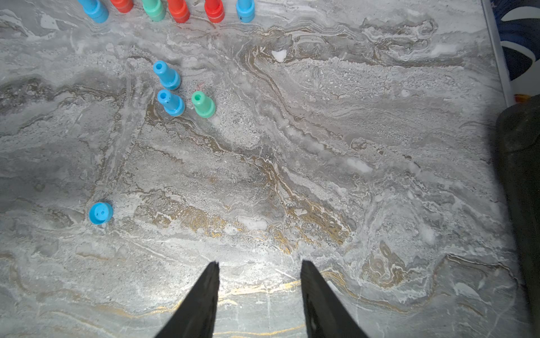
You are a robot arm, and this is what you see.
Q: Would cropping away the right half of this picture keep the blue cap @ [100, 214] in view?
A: Yes
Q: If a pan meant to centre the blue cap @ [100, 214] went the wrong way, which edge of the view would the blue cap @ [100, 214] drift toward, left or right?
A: Left
